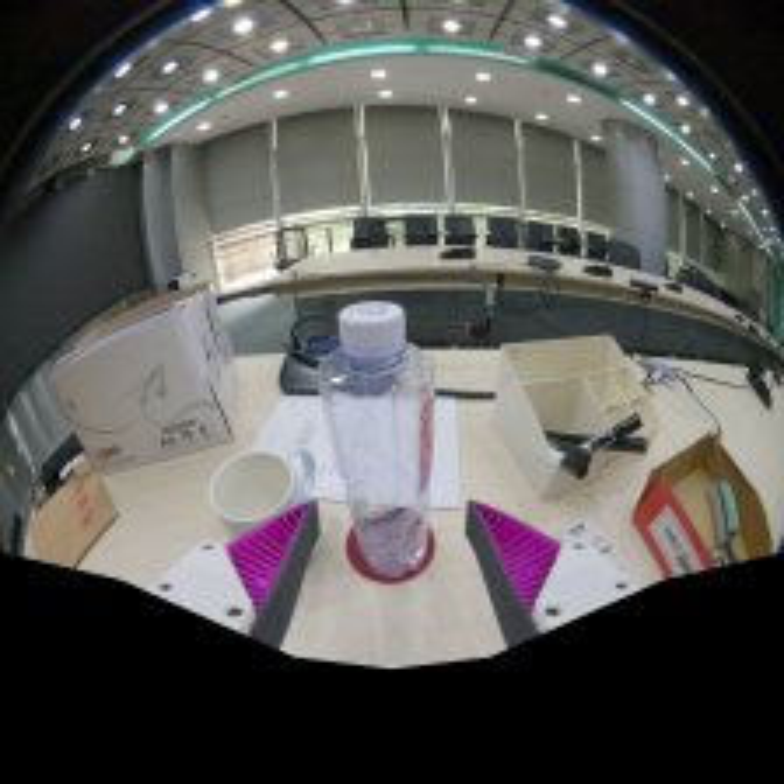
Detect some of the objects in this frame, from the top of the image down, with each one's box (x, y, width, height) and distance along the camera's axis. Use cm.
- black office chair: [444, 214, 32, 31], 418.2 cm
- black office chair: [406, 214, 32, 31], 400.9 cm
- black office chair: [486, 217, 32, 31], 392.3 cm
- black office chair: [350, 217, 42, 31], 423.4 cm
- black office chair: [525, 220, 31, 32], 416.3 cm
- black office chair: [556, 228, 25, 28], 444.1 cm
- black office chair: [588, 231, 21, 31], 442.5 cm
- black office chair: [606, 238, 34, 32], 226.4 cm
- clear plastic bottle: [318, 301, 116, 277], 13.9 cm
- white desk organizer: [494, 336, 164, 161], 35.0 cm
- white paper sheet: [252, 396, 210, 112], 45.9 cm
- white mug: [210, 448, 105, 91], 27.0 cm
- red round coaster: [346, 525, 88, 59], 27.2 cm

